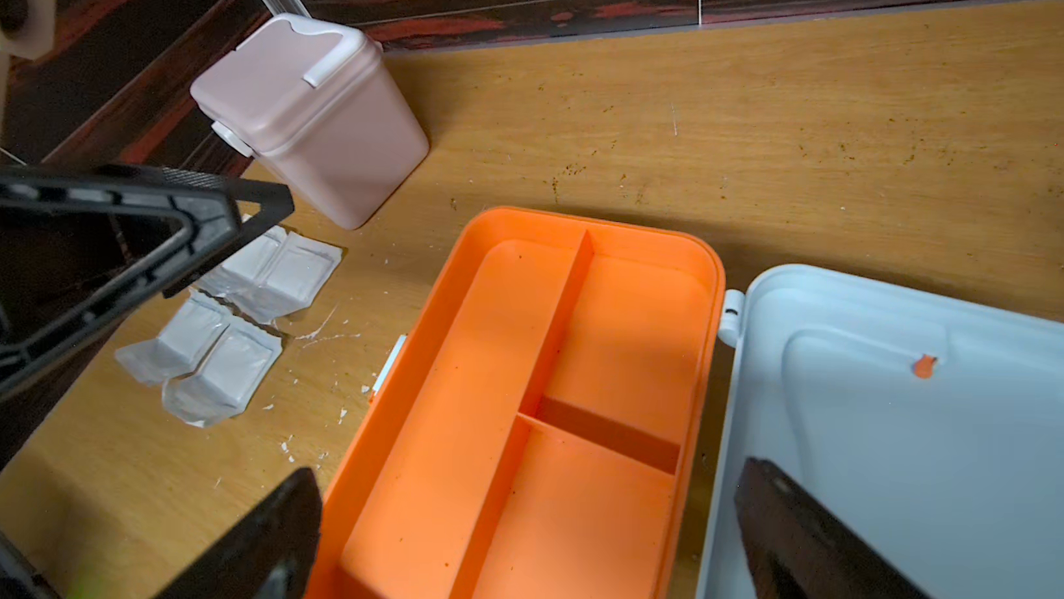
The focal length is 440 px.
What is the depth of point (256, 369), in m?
0.443
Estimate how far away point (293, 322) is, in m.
0.470
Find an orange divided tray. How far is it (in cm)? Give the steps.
Location: (504, 500)
Edge pixels: (371, 409), (690, 470)
Span in the image = √((690 - 371)² + (470 - 409)²) = 325 px
Real span ≈ 15.9 cm
Depth = focal length × real span / span in the image = 440 × 15.9 / 325 = 21.5 cm
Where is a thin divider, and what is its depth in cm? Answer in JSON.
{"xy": [512, 451], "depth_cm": 21.1}
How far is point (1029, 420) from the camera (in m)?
0.181
